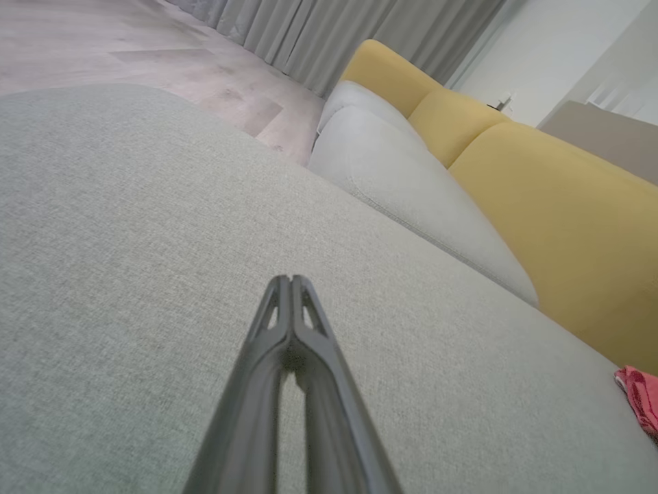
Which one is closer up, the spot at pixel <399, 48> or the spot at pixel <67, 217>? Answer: The spot at pixel <67, 217>.
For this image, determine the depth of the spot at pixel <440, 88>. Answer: About 2.67 metres.
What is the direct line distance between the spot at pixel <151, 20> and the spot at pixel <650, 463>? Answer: About 3.01 metres.
